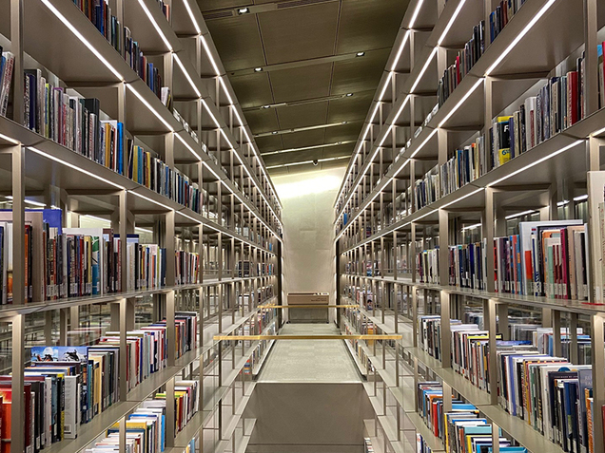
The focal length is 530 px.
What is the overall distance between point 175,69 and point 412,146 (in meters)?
1.78

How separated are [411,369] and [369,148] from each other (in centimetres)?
445

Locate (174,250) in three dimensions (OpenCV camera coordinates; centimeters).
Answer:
(-83, 16, 339)

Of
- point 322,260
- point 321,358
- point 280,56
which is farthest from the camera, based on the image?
point 322,260

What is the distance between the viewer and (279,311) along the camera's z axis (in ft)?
38.1

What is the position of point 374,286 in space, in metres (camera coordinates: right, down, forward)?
(1.01, 0.85, 7.48)

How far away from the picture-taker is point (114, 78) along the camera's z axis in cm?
261

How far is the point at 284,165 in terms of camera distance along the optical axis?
14.2 m

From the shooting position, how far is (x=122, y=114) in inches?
103

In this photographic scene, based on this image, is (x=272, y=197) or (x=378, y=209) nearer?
(x=378, y=209)

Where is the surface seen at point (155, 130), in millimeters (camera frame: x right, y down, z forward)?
(-936, -607, 3396)

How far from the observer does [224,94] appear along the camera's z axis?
591 cm

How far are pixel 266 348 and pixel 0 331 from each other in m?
6.46

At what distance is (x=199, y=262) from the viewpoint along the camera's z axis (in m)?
4.55

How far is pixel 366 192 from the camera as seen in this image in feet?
27.3

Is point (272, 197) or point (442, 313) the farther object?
point (272, 197)

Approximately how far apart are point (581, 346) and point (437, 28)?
2061 mm

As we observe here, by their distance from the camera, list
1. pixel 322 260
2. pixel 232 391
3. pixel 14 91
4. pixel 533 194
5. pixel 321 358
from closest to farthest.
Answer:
pixel 14 91, pixel 533 194, pixel 232 391, pixel 321 358, pixel 322 260

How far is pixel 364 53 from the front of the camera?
7.04 metres

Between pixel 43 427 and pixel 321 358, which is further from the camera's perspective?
pixel 321 358

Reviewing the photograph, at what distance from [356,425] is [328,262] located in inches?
344

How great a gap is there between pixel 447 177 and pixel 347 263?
323 inches

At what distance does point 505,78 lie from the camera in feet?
8.34
